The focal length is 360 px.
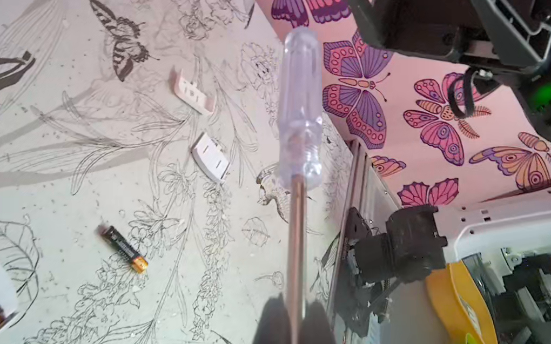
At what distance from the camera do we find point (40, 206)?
0.28 metres

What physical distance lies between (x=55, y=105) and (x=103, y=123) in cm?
4.0

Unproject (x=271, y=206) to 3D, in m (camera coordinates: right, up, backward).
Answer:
(-0.005, -0.039, -0.498)

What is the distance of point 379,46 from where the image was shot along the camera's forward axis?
0.26 metres

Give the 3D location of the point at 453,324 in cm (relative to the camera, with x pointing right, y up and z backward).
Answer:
(38.1, -29.8, -81.3)

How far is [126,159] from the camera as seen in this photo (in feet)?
1.13

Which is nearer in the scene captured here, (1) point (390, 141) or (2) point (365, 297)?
(2) point (365, 297)

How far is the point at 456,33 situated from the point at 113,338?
0.31 meters

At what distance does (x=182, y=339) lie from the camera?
0.34 meters

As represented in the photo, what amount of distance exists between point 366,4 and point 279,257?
322mm

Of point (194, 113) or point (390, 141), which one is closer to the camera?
point (194, 113)

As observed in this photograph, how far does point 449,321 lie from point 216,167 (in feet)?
2.16

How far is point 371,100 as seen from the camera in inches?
30.74

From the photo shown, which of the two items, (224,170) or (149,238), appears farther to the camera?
(224,170)

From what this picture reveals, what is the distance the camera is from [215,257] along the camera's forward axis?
393 millimetres

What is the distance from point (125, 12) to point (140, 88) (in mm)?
90

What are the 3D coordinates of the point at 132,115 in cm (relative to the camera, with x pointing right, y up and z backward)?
(-14.1, 5.4, -36.3)

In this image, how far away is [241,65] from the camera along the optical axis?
55.5 centimetres

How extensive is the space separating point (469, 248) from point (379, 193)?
0.33 metres

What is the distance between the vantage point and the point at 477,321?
36.84 inches

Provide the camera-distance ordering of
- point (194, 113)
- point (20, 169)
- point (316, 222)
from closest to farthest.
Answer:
point (20, 169)
point (194, 113)
point (316, 222)

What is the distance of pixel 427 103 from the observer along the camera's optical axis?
75.0cm

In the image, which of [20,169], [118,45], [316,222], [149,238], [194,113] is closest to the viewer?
[20,169]
